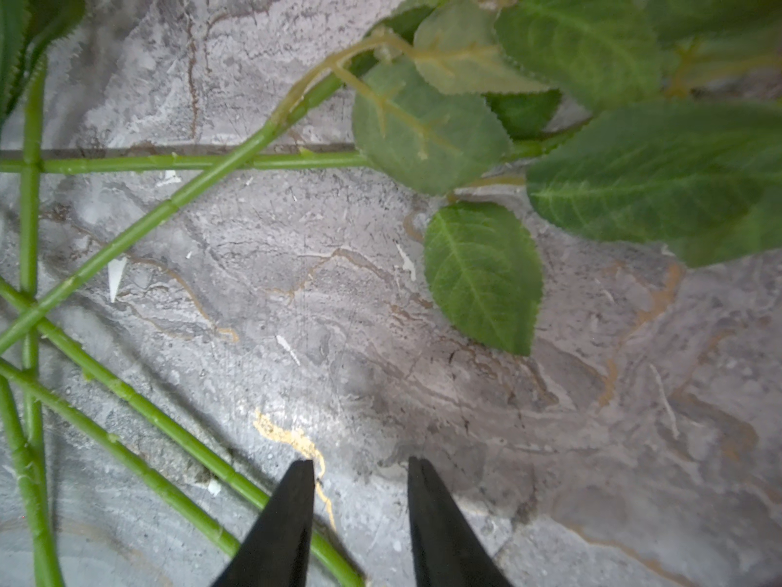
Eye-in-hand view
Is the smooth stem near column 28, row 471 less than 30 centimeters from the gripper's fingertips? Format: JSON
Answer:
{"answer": true}
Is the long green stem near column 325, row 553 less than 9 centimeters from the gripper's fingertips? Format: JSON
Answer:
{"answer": true}
